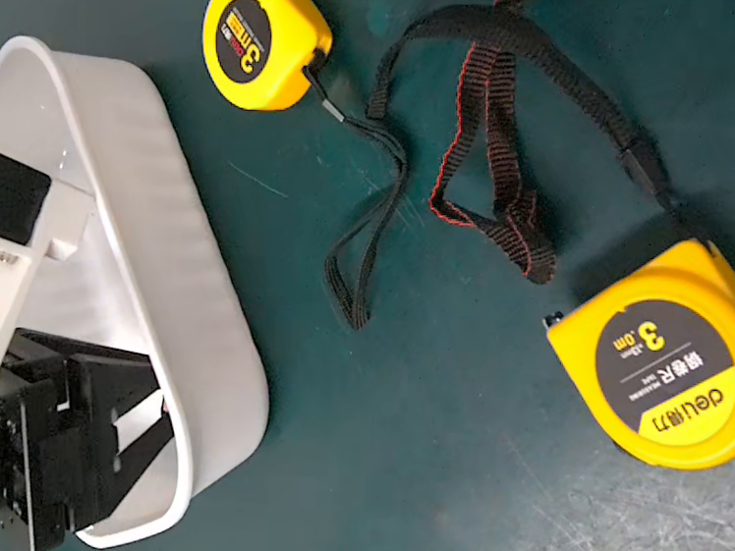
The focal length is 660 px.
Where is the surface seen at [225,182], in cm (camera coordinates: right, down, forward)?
(-7.5, -4.7, 34.6)

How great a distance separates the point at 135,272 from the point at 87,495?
9.1 centimetres

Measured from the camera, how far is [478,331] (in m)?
0.265

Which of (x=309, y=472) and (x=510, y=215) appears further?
(x=309, y=472)

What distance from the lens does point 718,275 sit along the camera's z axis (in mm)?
190

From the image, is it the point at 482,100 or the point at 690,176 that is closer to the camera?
the point at 690,176

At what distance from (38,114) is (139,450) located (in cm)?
20.6

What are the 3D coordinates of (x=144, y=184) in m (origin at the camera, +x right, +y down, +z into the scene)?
(-0.109, -0.043, 0.317)

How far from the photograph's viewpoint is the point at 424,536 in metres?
0.300

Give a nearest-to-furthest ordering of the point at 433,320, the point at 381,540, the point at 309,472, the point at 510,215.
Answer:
1. the point at 510,215
2. the point at 433,320
3. the point at 381,540
4. the point at 309,472

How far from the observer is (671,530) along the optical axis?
0.757 ft

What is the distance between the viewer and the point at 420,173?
0.268 meters

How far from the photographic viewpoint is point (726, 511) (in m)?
0.219

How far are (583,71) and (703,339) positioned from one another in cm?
8.8

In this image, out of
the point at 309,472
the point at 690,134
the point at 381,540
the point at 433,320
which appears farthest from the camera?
the point at 309,472

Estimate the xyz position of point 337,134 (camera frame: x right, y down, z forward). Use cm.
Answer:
(-1.3, -6.0, 29.3)

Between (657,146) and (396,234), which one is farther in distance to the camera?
(396,234)

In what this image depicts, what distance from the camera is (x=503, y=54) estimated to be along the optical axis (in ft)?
0.763

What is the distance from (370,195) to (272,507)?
17.7 cm

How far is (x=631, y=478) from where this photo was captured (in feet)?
0.777

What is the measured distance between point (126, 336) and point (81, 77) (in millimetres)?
174

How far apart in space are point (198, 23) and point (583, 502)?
27.6cm

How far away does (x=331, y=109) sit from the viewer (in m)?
0.275
